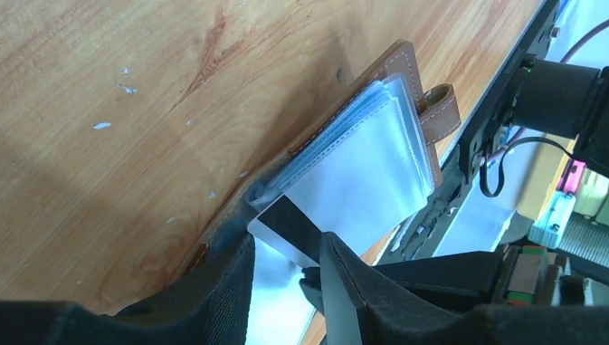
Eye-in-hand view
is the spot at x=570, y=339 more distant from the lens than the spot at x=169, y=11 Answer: no
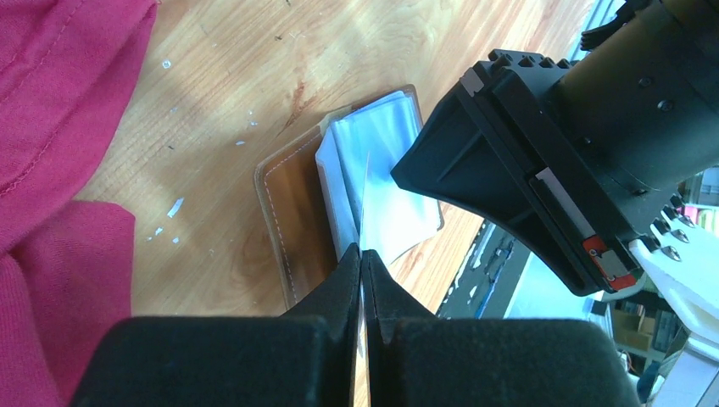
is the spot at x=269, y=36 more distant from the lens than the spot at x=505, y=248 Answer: no
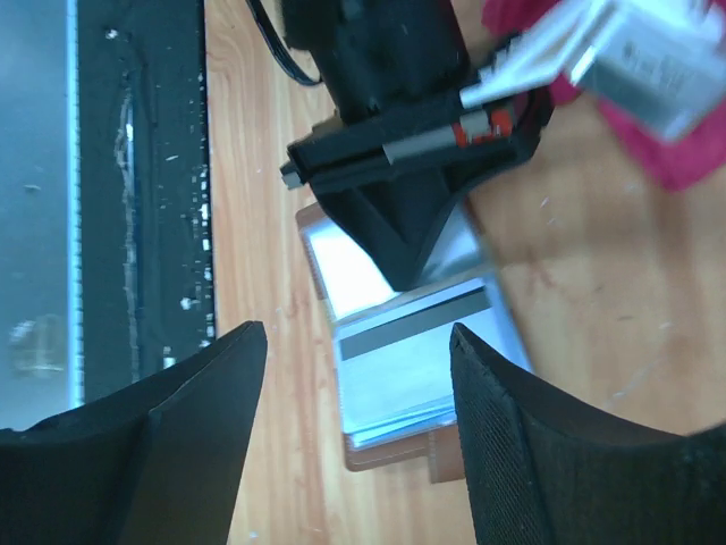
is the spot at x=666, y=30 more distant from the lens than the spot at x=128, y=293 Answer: no
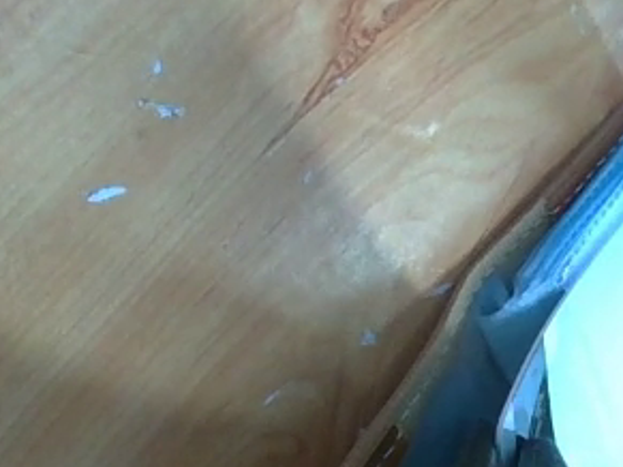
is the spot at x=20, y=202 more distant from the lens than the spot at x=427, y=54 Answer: no
